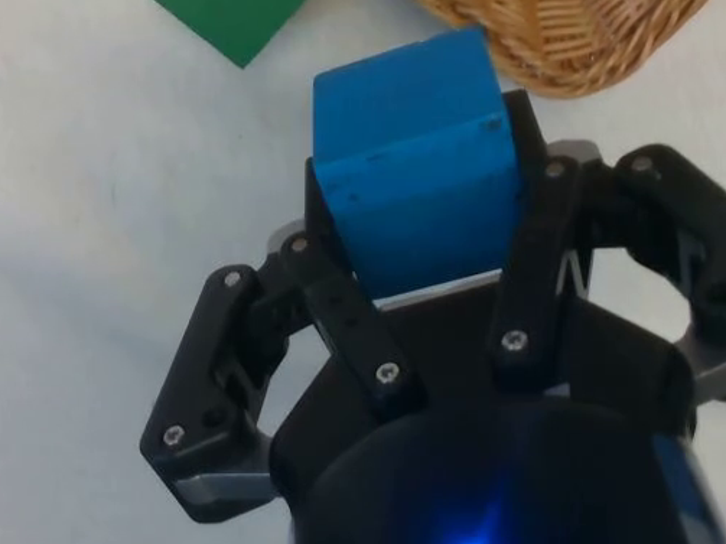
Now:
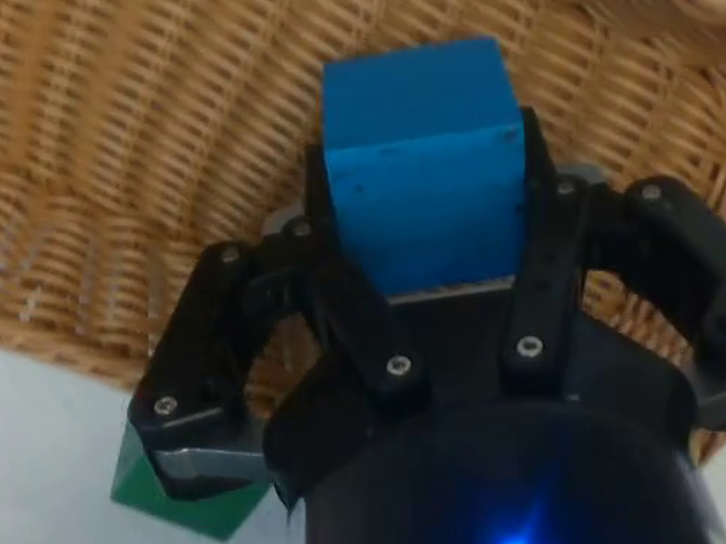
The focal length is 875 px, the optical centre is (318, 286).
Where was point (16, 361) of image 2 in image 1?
out of view
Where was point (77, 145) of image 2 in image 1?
out of view
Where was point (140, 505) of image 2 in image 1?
[175, 7]
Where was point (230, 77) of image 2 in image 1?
out of view
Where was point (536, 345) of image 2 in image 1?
moved
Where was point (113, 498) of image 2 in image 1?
out of view
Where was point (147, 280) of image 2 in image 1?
out of view
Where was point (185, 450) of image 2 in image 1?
moved
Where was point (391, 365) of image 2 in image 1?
moved
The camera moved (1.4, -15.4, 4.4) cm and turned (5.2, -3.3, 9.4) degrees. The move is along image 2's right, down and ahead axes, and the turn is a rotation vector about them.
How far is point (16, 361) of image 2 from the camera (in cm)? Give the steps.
In image 1: out of view, so can't triangulate
Estimated depth ≈ 35.2 cm
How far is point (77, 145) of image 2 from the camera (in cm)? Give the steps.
In image 1: out of view, so can't triangulate
Estimated depth ≈ 28.8 cm
